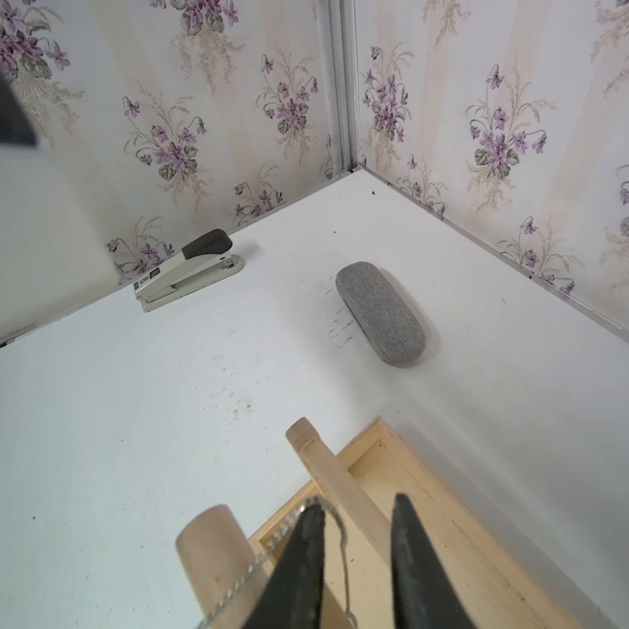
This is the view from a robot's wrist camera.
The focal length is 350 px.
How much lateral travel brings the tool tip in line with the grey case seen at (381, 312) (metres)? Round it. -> right 0.03 metres
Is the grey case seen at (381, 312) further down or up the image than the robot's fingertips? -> up
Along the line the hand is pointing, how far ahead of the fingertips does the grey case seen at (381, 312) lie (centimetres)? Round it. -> ~32 centimetres
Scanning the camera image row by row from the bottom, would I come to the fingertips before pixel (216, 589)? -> no
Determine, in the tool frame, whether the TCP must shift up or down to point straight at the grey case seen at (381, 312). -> down
